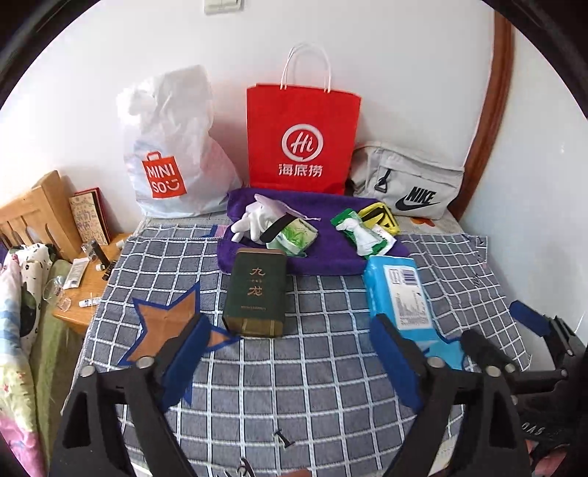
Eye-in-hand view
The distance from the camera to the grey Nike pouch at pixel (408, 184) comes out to 485 mm.
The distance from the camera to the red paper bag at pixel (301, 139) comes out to 425 mm.
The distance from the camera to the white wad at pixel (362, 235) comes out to 430 mm.
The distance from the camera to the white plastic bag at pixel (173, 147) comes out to 326 mm.
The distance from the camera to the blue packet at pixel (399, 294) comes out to 311 mm.
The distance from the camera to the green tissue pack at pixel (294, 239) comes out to 391 mm.
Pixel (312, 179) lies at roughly 497 mm from the camera.
